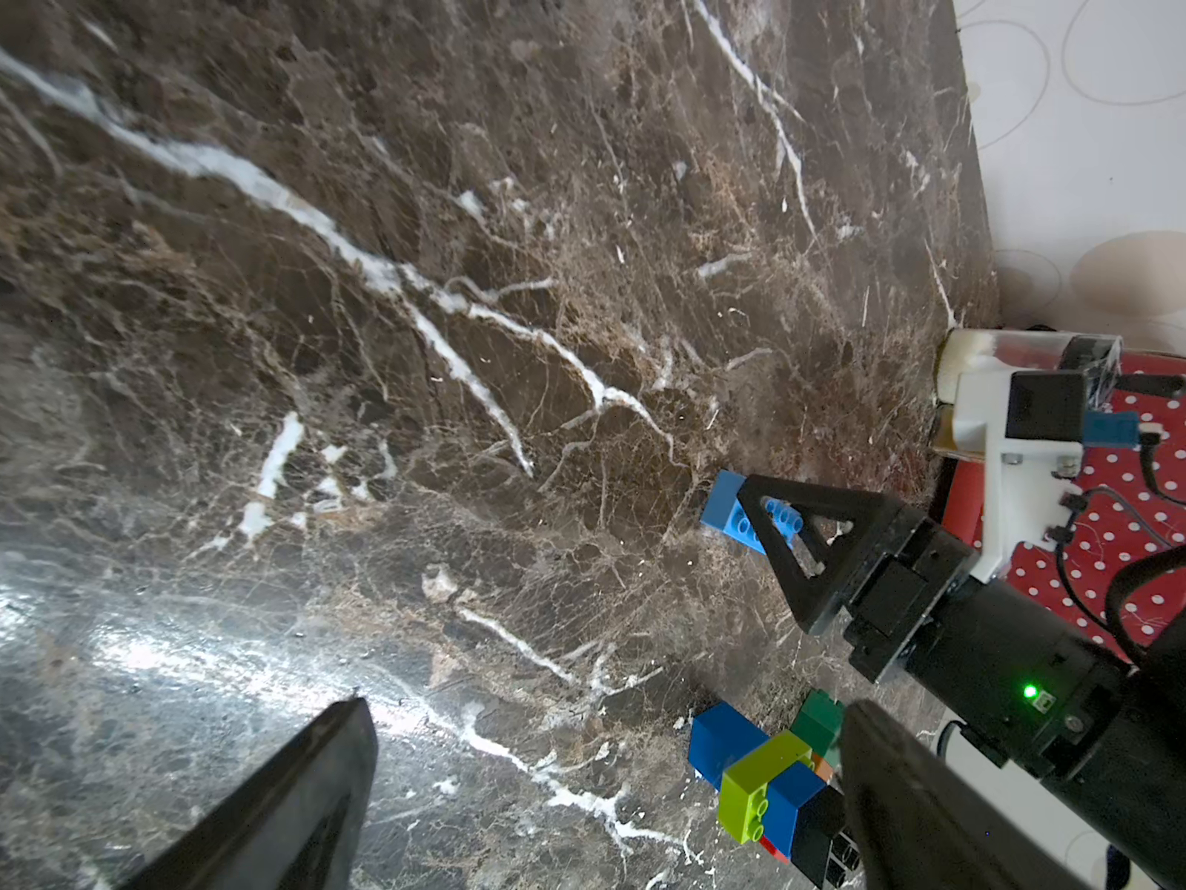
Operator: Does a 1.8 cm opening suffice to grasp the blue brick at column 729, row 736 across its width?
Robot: no
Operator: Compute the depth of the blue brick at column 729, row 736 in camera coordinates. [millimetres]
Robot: 317 mm
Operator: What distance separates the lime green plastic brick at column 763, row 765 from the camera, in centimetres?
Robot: 29.5 cm
